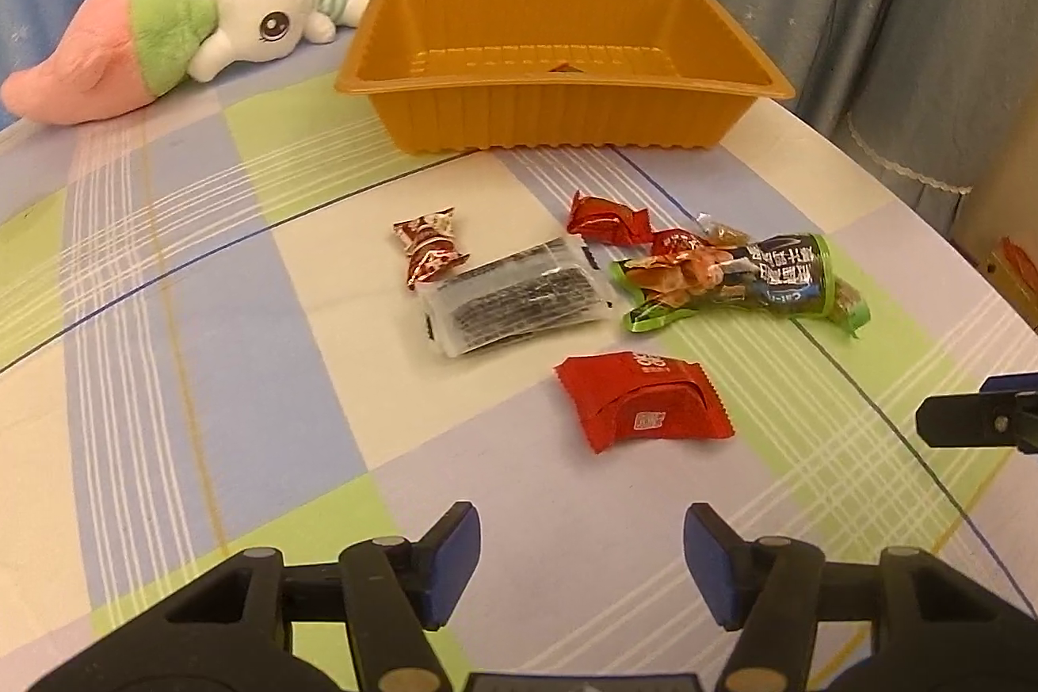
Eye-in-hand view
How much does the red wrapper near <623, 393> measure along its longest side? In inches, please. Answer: roughly 2.4 inches
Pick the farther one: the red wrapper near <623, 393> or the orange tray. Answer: the orange tray
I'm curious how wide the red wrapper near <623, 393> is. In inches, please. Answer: roughly 1.4 inches
